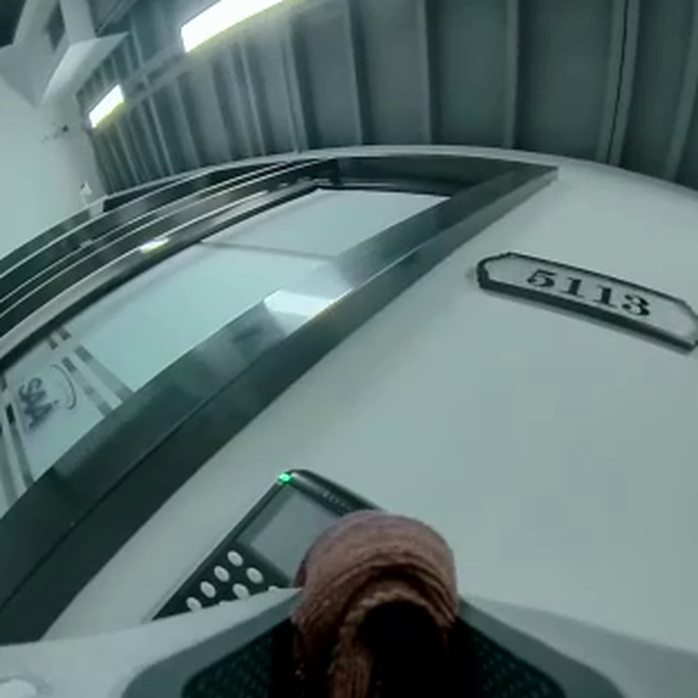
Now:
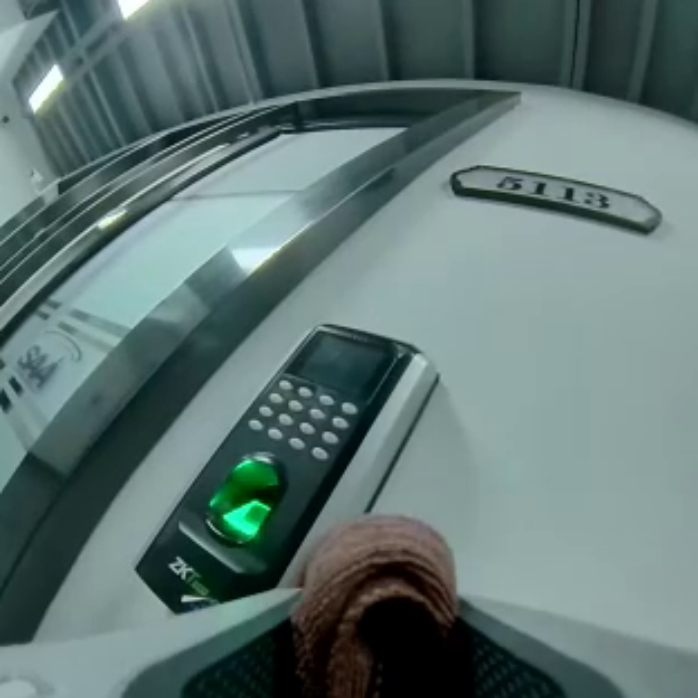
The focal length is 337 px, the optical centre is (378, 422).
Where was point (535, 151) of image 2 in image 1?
[570, 240]
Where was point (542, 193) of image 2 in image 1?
[576, 293]
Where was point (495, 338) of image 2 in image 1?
[503, 494]
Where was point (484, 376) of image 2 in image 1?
[481, 548]
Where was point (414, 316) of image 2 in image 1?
[413, 450]
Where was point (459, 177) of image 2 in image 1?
[487, 266]
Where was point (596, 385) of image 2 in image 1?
[613, 570]
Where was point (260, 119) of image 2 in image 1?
[301, 171]
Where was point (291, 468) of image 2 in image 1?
hidden
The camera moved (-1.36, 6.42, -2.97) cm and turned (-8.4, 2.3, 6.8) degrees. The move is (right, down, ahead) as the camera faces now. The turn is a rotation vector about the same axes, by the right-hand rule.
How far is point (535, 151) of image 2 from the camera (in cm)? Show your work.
In image 1: (570, 240)
Lens distortion: too large to triangulate
Estimated depth ≈ 45.7 cm
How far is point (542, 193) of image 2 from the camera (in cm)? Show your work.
In image 1: (576, 293)
Lens distortion: too large to triangulate
Estimated depth ≈ 34.3 cm
